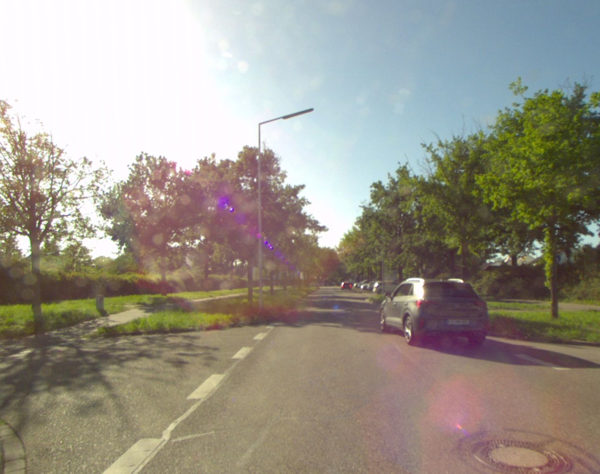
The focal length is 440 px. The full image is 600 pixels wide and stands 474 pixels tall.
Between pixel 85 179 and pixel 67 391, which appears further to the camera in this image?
pixel 85 179

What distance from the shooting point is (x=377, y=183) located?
4406cm

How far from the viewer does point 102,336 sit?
13.5 meters

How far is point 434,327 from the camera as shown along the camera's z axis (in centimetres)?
837

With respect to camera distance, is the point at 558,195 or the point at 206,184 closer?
the point at 558,195

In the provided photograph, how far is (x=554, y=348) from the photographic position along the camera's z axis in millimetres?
10455

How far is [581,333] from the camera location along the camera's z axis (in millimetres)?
11376

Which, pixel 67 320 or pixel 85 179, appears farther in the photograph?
pixel 85 179

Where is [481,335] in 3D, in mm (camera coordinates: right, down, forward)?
(3512, 1913, 8157)

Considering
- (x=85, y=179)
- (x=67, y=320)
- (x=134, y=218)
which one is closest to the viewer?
(x=67, y=320)

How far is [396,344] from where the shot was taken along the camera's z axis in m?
10.7

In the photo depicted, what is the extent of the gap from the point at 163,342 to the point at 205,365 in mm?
4095

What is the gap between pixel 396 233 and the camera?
131 ft

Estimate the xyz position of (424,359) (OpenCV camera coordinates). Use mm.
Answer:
(2553, 2521, 8636)

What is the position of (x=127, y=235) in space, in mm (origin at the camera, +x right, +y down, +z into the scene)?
(-11649, 29, 30151)

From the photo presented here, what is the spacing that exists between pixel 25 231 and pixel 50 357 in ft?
48.4

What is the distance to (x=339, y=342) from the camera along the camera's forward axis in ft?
36.8

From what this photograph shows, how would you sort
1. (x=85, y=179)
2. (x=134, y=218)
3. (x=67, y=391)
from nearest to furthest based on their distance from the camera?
(x=67, y=391) → (x=85, y=179) → (x=134, y=218)

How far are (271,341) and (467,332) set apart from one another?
5659 millimetres

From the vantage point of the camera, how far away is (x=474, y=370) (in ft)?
25.0

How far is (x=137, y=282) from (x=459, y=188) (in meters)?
31.7

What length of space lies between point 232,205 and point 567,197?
17.5 m

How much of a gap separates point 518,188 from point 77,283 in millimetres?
31867
